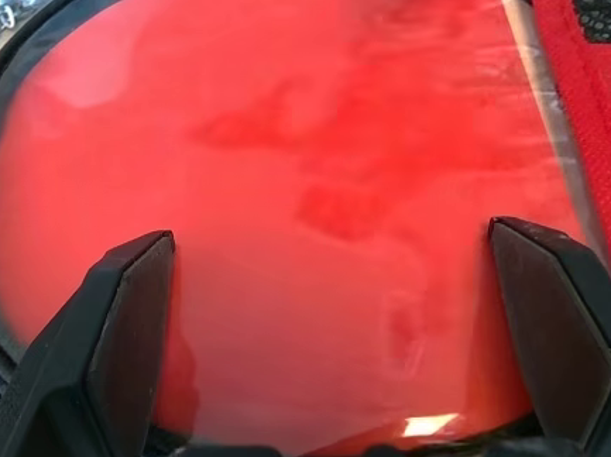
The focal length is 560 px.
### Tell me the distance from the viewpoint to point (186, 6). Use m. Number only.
0.171

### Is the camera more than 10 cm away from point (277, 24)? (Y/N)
Y

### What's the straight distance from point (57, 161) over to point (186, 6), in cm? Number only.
6.4

